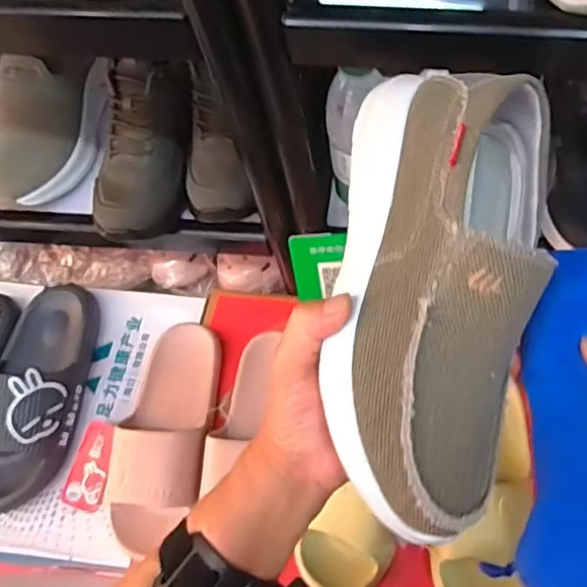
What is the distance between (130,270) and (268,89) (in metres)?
0.430

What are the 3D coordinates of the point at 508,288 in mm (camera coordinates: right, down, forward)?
(109, -3, 280)

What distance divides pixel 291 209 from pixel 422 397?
1.137 ft

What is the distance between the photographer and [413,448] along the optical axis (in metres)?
0.284

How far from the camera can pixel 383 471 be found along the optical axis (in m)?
0.292

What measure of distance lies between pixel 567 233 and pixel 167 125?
1.465ft

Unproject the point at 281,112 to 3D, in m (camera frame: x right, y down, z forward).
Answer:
(-0.008, -0.149, 0.473)

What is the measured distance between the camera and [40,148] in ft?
2.304

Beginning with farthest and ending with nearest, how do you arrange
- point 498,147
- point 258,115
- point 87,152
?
point 87,152, point 258,115, point 498,147

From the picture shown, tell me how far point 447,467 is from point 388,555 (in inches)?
12.92

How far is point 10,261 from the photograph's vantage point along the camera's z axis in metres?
0.889

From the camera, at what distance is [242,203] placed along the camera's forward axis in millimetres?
628

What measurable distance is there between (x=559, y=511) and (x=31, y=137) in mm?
655

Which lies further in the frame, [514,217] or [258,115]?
[258,115]

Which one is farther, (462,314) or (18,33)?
(18,33)

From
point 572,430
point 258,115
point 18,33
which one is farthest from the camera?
point 18,33

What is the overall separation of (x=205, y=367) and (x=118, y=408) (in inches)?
4.69

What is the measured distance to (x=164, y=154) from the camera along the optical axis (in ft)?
2.174

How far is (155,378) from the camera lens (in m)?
0.706

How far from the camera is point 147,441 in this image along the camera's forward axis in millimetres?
644

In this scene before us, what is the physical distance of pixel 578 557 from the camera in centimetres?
29.5

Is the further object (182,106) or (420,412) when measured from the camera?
(182,106)

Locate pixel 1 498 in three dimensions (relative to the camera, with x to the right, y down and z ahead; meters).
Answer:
(-0.302, 0.215, 0.687)
